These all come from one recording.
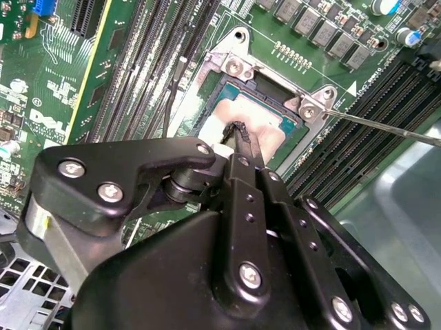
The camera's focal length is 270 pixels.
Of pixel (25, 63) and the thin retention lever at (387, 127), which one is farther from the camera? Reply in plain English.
My answer is pixel (25, 63).
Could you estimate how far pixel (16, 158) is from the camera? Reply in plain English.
Roughly 7.1 inches.
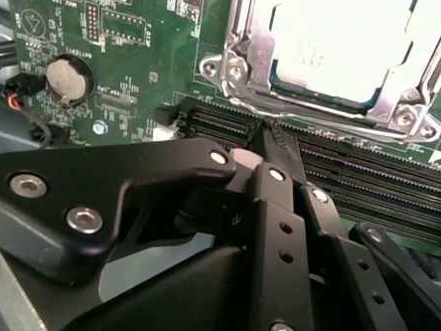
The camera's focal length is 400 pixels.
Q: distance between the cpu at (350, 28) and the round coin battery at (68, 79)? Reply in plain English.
Looks like 5.0 inches.
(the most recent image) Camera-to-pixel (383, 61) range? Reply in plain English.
Somewhere near 5.6 inches.
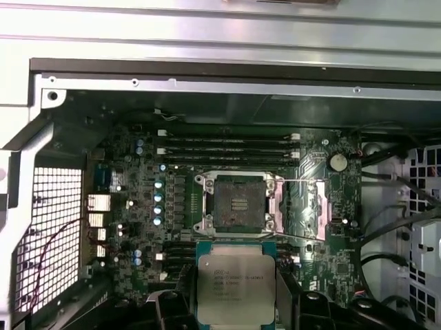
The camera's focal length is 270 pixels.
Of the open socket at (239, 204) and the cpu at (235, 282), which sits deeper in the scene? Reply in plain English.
The open socket, it's more distant.
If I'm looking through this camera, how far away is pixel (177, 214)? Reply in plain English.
12.1 inches or so.
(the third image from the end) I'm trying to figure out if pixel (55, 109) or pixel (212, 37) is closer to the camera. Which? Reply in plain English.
pixel (212, 37)
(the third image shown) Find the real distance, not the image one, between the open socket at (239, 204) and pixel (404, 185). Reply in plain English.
8.1 inches or so.
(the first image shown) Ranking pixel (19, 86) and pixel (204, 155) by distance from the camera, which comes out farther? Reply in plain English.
Pixel (19, 86), it's more distant.
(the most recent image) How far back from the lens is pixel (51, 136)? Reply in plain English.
Roughly 7.0 inches.
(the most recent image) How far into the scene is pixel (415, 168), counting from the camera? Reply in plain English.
About 12.5 inches.
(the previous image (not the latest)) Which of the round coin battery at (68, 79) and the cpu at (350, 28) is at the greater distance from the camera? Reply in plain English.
It would be the round coin battery.
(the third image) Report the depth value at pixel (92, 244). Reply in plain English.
Maybe 11.5 inches.
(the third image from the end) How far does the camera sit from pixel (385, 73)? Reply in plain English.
The camera is 5.6 inches from pixel (385, 73).
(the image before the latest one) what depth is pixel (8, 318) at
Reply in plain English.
I'd estimate 2.9 inches.
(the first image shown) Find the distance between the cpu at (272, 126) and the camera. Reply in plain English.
5.9 inches.
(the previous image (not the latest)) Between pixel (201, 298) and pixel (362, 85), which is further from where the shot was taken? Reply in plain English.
I'd go with pixel (362, 85).
